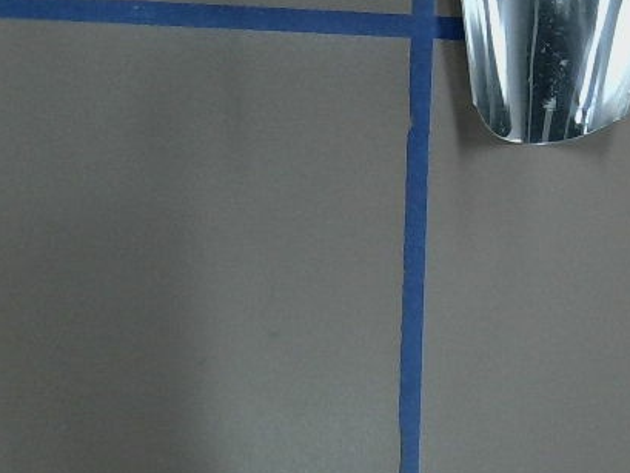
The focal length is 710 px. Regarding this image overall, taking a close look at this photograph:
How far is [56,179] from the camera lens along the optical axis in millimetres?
313

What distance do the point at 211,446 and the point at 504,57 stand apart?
0.695 ft

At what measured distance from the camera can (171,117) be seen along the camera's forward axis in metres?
0.313

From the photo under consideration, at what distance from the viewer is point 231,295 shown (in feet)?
1.040

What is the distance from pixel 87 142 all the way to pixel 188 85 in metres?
0.049

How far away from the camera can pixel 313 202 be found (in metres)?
0.316

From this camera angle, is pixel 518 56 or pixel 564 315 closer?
pixel 518 56

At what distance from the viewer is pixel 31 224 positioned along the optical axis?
1.028 ft

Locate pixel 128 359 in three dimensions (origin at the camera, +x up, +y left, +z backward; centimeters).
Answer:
(-5.4, 8.1, -31.7)

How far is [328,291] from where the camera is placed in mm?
318

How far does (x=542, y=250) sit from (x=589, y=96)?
2.81 inches

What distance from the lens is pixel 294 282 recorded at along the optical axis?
318 mm

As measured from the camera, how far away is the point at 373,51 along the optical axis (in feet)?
1.030

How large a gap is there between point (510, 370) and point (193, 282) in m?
0.149

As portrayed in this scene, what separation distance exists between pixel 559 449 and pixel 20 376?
24.4 cm

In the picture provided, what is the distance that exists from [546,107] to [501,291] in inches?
3.33

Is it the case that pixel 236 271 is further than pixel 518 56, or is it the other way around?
pixel 236 271

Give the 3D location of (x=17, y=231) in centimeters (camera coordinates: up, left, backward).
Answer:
(0.2, 12.6, -31.3)

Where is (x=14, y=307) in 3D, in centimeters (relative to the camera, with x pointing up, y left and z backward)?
(-3.0, 12.8, -31.5)

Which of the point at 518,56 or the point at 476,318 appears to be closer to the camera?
the point at 518,56

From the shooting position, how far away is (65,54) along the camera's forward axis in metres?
0.311
